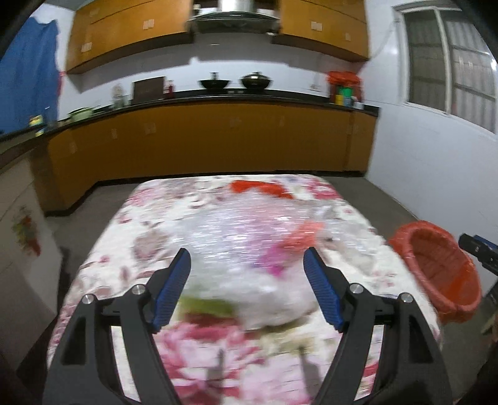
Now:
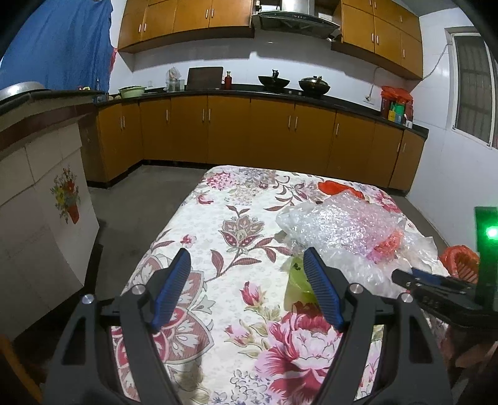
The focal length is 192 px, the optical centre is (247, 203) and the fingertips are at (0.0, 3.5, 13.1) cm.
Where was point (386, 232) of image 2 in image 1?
[288, 230]
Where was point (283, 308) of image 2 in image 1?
[176, 317]
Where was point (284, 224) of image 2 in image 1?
[180, 234]
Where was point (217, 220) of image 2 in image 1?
[130, 238]
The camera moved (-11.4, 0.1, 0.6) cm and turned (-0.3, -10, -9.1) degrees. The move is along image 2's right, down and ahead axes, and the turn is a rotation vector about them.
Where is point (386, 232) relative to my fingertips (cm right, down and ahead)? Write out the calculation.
Match in image 1: (288, 230)
Lens distortion: too large to triangulate
Depth ≈ 22.1 cm
Right of the camera ≈ 19.9 cm
Down from the camera ≈ 4.2 cm
From the fingertips = (right, down, depth) - fingertips = (19.9, 4.2, 22.1) - (0.0, 3.5, 13.1) = (19.9, 0.7, 9.0) cm
Is that point where the fingertips would close? no
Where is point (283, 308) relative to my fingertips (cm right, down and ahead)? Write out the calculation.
Match in image 1: (176, 317)
Lens distortion: too large to triangulate
Depth ≈ 19.3 cm
Right of the camera ≈ 4.1 cm
Down from the camera ≈ 12.0 cm
From the fingertips = (right, down, depth) - fingertips = (4.1, 12.0, 19.3) - (0.0, 3.5, 13.1) = (4.1, 8.5, 6.2) cm
Is that point where the fingertips would close? no
